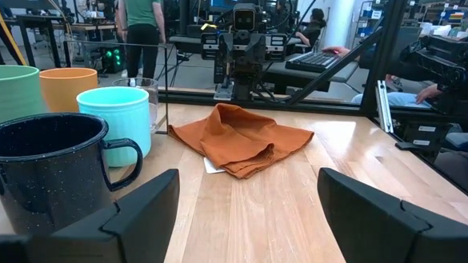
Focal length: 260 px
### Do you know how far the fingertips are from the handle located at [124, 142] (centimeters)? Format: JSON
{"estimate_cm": 19.1}

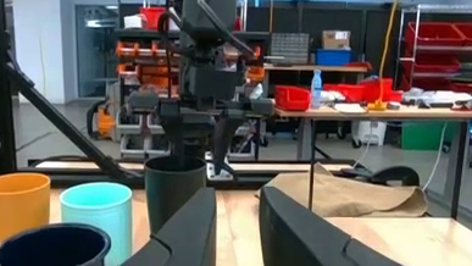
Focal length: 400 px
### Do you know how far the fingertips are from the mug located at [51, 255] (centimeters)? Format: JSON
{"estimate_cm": 33.6}

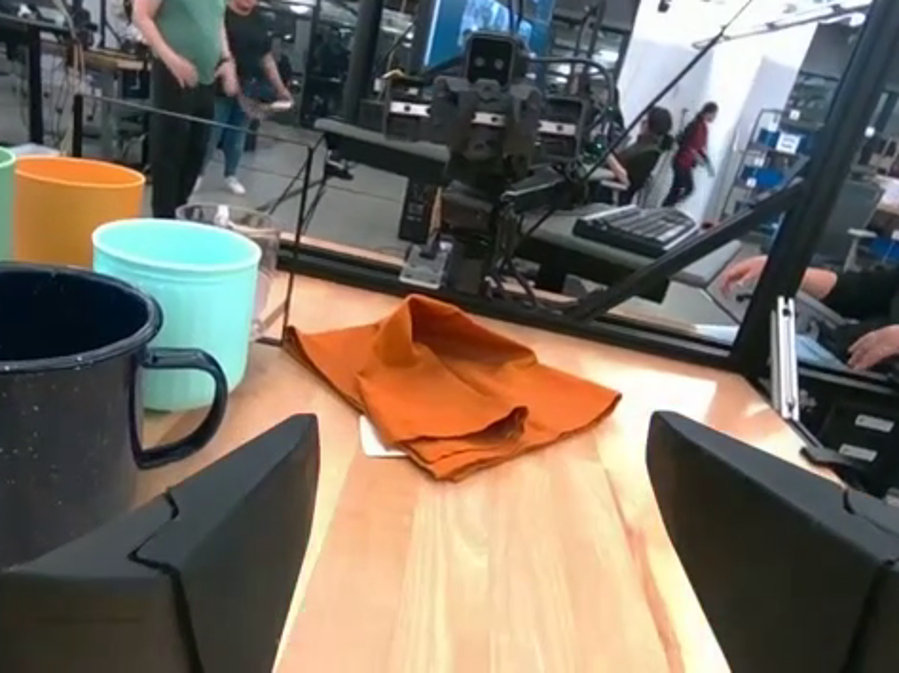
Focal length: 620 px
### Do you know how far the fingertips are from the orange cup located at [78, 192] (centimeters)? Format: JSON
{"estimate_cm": 34.6}

